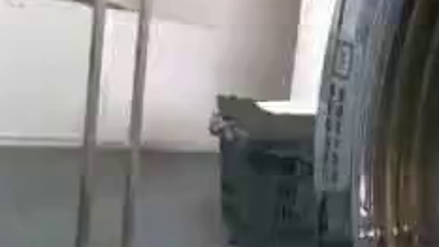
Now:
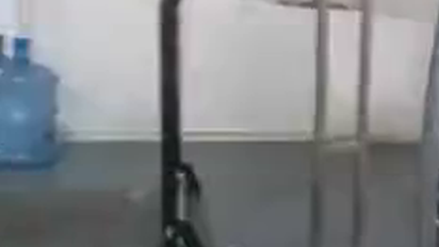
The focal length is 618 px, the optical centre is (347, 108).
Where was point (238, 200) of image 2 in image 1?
out of view
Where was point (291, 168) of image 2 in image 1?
[57, 173]
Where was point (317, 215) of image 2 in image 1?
[83, 213]
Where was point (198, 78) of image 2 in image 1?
out of view
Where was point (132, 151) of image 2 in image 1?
out of view
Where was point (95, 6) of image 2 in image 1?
out of view
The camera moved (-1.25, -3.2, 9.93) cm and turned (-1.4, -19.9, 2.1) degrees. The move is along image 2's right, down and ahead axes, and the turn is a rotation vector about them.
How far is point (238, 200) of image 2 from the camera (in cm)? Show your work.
Same point in image 1: out of view, so can't triangulate
Estimated depth ≈ 210.9 cm
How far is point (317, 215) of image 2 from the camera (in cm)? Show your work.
Same point in image 1: (83, 213)
Lens distortion: small
With the camera's turn undone = (83, 213) rotated by (1.4, 19.9, -2.1) degrees = (316, 195)
Disparity in y = 195 − 215 = -20 px
Pixels from centre = 195 − 108 = 87 px
Depth = (focal length × move down − pixels from centre × move ahead) / disparity = (618 × (-3.2) − 87 × 9.93) / (-20) = (-1977.6 − 863.91) / (-20) = -2841.51 / (-20) = 142.1 cm
